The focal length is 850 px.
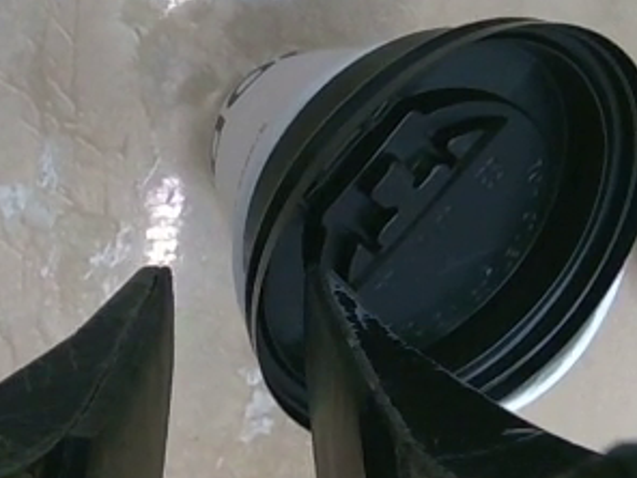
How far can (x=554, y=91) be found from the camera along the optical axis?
0.560 ft

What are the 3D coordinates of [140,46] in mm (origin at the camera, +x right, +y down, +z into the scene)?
(-55, -59, 254)

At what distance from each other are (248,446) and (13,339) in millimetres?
92

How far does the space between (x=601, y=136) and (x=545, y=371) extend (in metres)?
0.053

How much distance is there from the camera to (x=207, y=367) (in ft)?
0.958

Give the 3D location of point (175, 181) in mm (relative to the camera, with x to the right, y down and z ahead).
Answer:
(-46, -19, 270)

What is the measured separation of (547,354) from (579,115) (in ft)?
0.173

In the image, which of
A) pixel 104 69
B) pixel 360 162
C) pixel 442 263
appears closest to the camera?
pixel 360 162

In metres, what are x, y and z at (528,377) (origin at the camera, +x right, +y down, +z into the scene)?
(0.045, 0.030, 0.191)

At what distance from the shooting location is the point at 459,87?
0.162m

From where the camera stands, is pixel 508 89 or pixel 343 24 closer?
pixel 508 89

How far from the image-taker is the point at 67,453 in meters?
0.069

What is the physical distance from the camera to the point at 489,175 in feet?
0.569

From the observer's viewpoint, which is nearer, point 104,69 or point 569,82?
point 569,82

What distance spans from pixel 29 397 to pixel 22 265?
18.8 cm

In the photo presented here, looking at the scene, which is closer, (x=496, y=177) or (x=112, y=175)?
(x=496, y=177)

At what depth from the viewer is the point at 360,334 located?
109 millimetres

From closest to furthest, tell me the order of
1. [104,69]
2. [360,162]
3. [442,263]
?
[360,162] < [442,263] < [104,69]

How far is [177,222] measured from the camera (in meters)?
0.274

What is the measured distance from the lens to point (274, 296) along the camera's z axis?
15.7 cm

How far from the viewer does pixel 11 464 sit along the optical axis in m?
0.064

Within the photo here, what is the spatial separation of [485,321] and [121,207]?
0.422ft

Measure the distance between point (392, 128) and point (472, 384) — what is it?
6.5 cm
